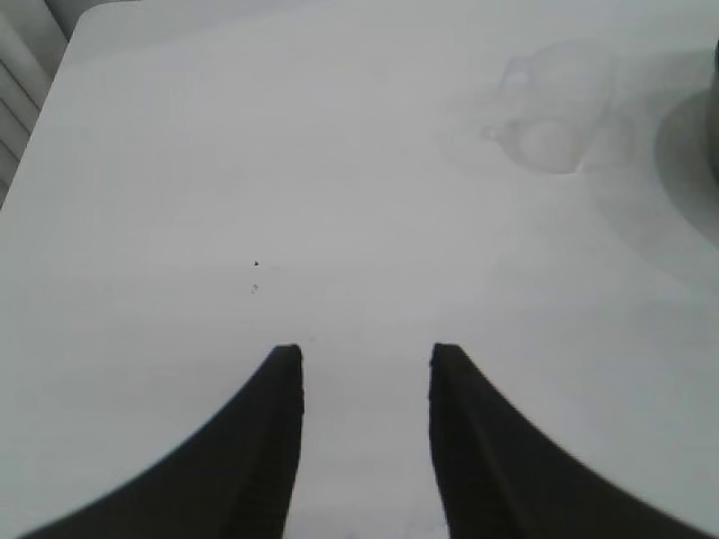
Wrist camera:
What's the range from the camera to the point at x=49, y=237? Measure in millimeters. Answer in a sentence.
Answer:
The z-distance from the camera to the point at x=49, y=237 is 434 millimeters.
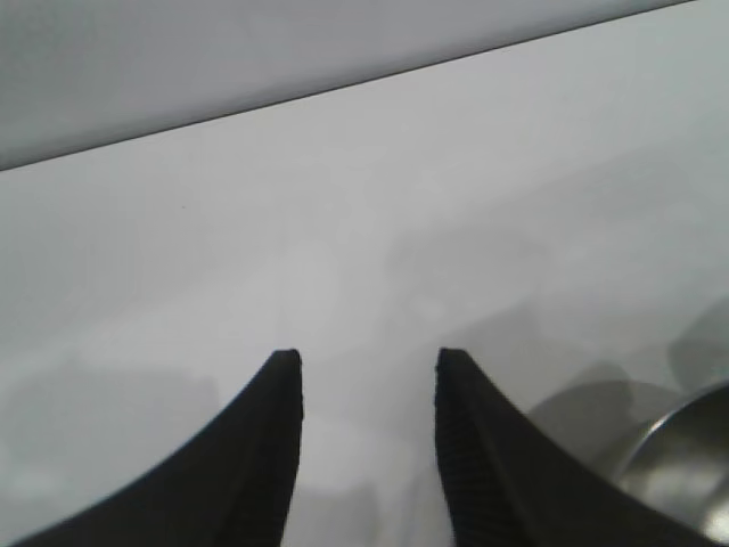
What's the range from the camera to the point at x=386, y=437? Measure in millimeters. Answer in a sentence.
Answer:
The z-distance from the camera to the point at x=386, y=437 is 287 millimeters.
